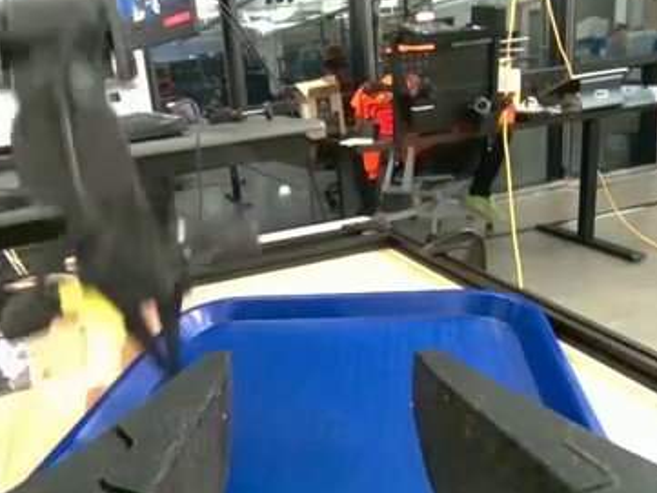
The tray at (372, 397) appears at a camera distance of 0.45 m.
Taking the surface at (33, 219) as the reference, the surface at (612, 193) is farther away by 3.14 m.
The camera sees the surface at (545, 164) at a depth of 3.91 m.
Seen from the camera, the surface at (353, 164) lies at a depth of 2.93 m.
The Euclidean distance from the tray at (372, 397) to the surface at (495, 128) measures 2.26 m.
